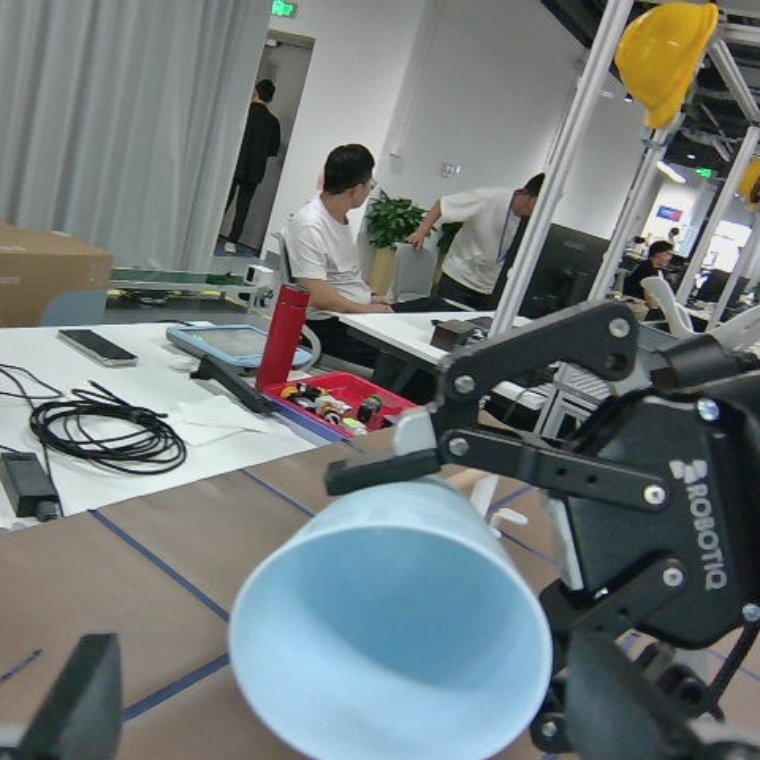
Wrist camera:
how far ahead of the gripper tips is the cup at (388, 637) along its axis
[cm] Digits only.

7.9

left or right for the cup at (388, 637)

right

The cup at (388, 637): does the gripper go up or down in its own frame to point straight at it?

down

